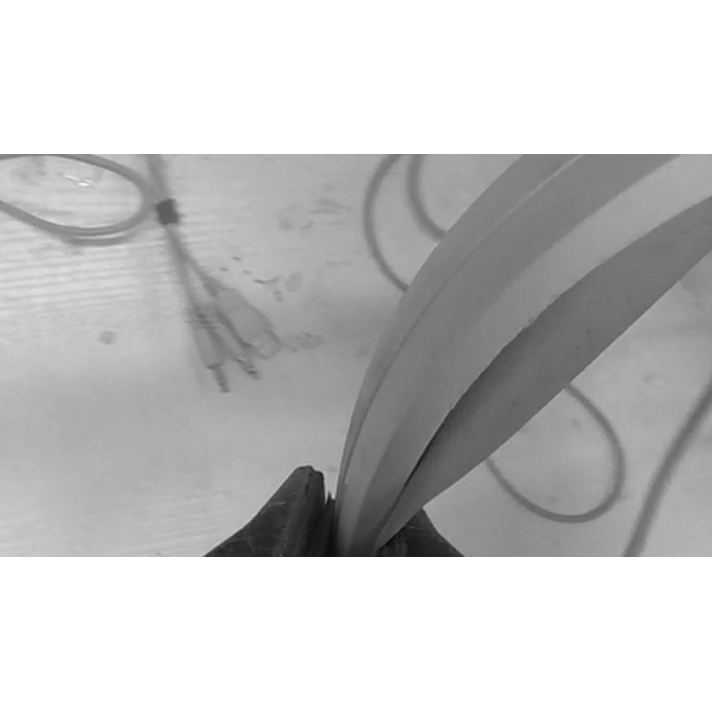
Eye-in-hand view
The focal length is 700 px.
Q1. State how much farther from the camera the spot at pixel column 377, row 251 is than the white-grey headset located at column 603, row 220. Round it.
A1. about 0.32 m

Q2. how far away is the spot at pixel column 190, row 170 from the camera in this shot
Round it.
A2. about 0.37 m

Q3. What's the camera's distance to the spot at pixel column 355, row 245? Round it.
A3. about 0.40 m

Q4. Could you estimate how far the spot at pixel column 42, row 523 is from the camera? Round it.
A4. about 0.35 m

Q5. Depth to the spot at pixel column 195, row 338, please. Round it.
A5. about 0.37 m

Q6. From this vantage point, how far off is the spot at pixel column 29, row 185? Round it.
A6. about 0.34 m

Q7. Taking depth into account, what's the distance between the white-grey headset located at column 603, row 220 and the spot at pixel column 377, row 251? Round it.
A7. about 0.32 m

